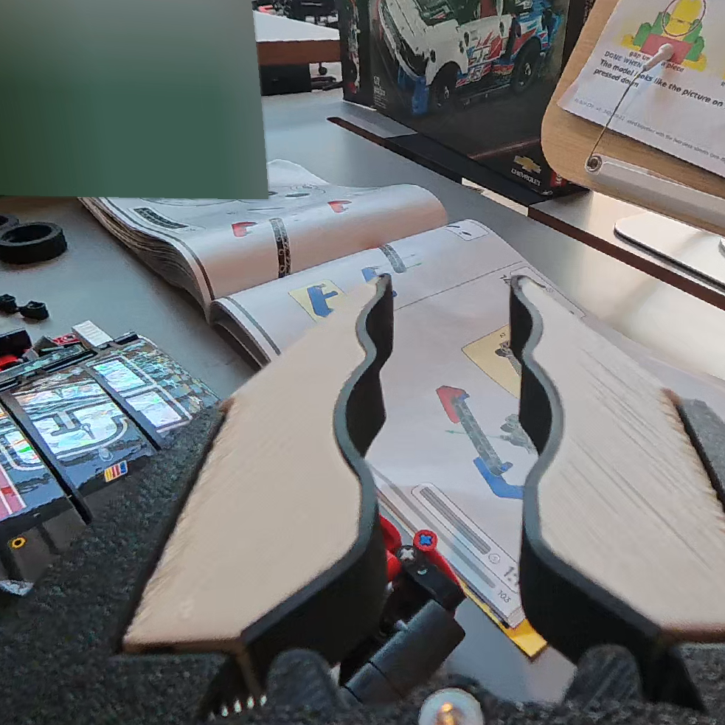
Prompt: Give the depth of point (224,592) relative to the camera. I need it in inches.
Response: ~2.8 inches

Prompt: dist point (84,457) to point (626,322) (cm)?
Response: ~31.2 centimetres

